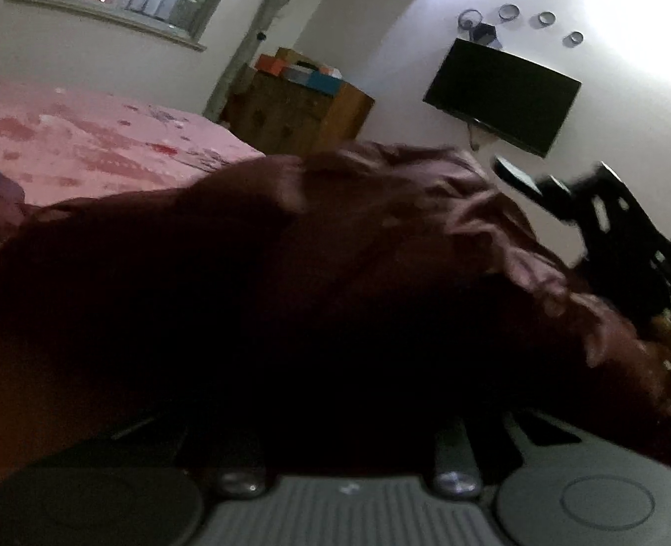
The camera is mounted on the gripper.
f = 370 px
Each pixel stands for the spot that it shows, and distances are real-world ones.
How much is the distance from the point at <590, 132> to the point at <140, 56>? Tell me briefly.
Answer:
Best guess: 8.1 ft.
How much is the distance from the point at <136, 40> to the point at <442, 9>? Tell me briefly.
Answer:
Best guess: 5.9 ft.
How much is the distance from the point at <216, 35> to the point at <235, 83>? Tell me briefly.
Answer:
Best guess: 1.2 ft.
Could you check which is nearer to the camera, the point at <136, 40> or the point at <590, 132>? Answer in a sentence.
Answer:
The point at <590, 132> is closer.
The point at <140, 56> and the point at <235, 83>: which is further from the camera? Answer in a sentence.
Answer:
The point at <235, 83>, it's more distant.
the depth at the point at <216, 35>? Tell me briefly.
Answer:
6.5 ft, roughly.
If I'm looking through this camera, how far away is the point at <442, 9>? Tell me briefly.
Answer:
Looks like 5.2 ft.
